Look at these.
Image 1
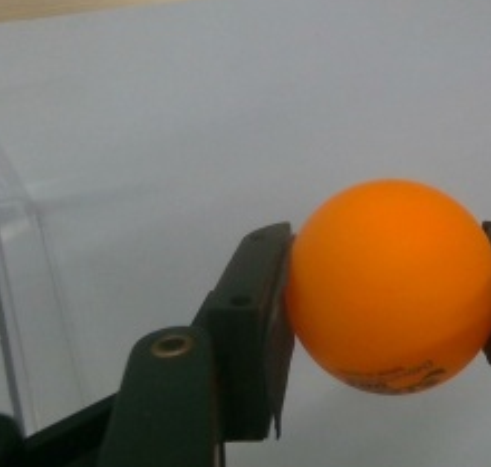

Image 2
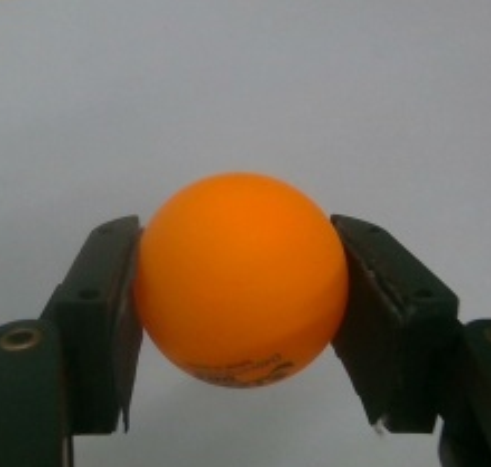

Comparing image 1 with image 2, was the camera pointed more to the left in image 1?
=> Yes
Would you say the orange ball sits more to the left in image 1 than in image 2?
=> No
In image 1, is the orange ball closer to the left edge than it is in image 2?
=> No
